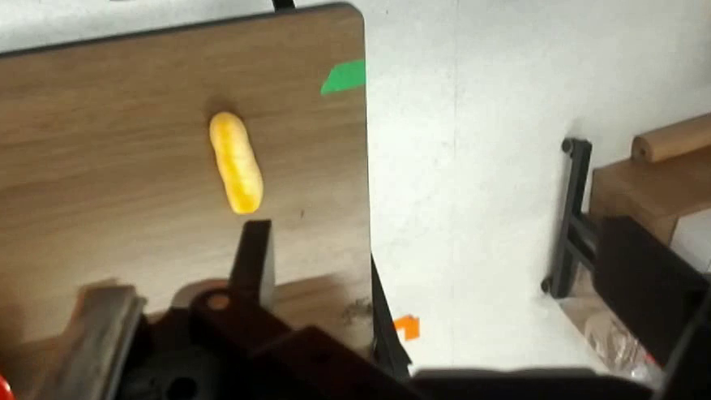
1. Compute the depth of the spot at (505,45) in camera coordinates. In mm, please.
About 1393 mm from the camera.
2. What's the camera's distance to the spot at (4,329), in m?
Depth: 0.541 m.
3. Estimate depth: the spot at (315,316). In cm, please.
Around 65.0 cm.
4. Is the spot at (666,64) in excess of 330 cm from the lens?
Nope
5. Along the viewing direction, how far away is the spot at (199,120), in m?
Maybe 0.487 m.
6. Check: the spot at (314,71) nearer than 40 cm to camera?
Nope
